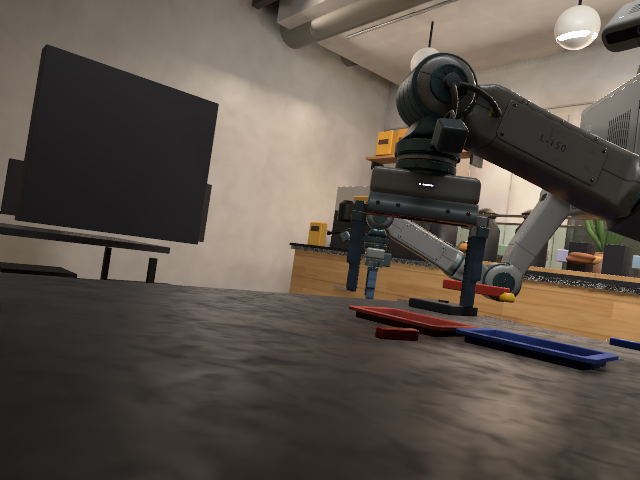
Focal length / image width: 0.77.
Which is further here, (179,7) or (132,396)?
(179,7)

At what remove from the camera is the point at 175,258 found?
5.71 meters

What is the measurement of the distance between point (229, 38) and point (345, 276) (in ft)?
10.55

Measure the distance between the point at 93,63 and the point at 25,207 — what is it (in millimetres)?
390

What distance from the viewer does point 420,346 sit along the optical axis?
501 mm

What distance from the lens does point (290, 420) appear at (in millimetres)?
226

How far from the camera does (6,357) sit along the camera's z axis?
0.26 meters

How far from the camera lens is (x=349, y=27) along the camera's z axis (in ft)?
18.73

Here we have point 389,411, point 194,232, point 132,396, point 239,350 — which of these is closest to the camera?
point 132,396

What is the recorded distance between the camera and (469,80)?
19.74 inches

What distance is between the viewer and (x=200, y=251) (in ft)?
19.40

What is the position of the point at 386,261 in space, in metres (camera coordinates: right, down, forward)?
(0.179, 0.058, 1.336)

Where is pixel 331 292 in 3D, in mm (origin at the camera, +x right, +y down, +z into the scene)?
(122, 556, 5268)

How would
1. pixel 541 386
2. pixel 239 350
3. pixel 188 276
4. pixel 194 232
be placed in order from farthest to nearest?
pixel 188 276
pixel 194 232
pixel 541 386
pixel 239 350

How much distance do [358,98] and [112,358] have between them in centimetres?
750.3

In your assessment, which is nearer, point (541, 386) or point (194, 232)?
point (541, 386)

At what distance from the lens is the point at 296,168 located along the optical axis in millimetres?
6764

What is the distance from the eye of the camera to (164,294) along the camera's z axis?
636 millimetres

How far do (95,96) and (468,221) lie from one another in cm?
108.1

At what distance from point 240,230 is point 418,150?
5.85 metres

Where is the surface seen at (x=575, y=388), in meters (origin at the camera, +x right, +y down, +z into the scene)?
(0.203, 0.118, 0.396)

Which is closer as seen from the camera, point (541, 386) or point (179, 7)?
point (541, 386)

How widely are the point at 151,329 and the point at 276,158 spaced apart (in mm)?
6265
